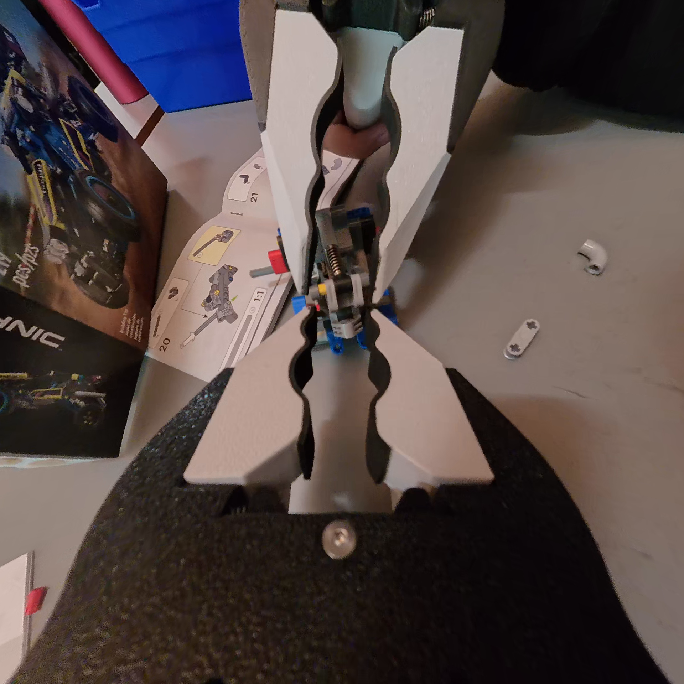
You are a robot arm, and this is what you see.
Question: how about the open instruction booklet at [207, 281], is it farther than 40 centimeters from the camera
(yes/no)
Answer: no

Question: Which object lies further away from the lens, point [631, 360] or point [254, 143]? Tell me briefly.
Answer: Point [254, 143] lies farther out.

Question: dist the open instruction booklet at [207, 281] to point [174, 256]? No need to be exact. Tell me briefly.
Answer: I get 6 centimeters.

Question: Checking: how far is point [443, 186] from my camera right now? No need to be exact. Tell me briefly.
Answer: It's 21 centimeters away.

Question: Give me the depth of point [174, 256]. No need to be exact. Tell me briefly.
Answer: That's 24 centimeters.

